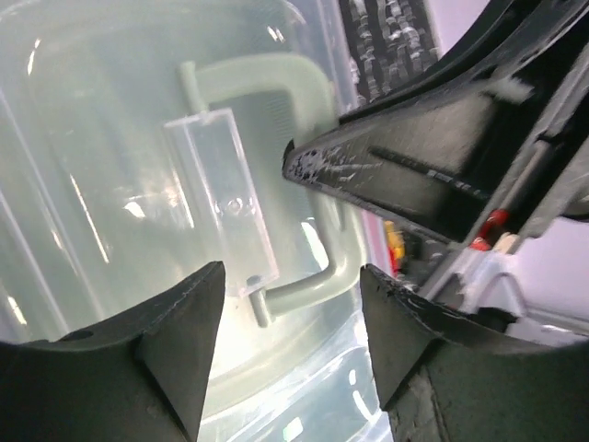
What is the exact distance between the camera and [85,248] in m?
0.125

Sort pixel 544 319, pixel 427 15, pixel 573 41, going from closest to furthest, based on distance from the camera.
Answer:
pixel 573 41 < pixel 427 15 < pixel 544 319

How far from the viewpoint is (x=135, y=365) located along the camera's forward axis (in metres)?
0.069

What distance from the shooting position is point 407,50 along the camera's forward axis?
0.538 metres

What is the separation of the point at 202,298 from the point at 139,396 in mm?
45

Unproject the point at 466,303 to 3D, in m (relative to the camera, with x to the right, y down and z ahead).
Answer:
(0.321, 0.149, 0.672)

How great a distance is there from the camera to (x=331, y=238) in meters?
0.174

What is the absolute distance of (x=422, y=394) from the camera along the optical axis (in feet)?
0.257

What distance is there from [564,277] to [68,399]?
0.928 meters

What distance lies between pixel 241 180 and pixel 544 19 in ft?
0.399

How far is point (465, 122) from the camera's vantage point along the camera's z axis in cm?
12.7

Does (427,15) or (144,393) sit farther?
(427,15)

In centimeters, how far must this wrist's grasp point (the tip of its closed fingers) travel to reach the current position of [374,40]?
45.5

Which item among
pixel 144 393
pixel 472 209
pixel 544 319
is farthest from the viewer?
pixel 544 319

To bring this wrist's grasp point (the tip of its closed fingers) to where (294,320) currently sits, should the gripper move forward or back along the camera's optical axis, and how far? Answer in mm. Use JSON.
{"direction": "forward", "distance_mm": 43}

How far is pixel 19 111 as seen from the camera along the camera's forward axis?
0.110 meters

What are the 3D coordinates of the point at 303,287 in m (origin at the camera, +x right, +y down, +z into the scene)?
(0.004, 0.031, 0.174)

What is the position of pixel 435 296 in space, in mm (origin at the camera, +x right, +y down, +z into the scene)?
(244, 125, 624)

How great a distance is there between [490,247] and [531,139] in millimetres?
44

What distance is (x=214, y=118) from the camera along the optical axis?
0.147m

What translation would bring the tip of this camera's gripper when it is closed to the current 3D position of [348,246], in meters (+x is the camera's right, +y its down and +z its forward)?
(0.028, -0.008, 0.029)

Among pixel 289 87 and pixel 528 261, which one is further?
pixel 528 261

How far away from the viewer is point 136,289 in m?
0.141

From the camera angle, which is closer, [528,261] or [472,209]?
[472,209]

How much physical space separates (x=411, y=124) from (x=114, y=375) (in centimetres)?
11.4

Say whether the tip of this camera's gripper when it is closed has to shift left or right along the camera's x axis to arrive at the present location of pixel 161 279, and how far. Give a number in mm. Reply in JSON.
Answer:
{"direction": "left", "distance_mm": 53}

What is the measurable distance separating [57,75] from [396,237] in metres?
0.500
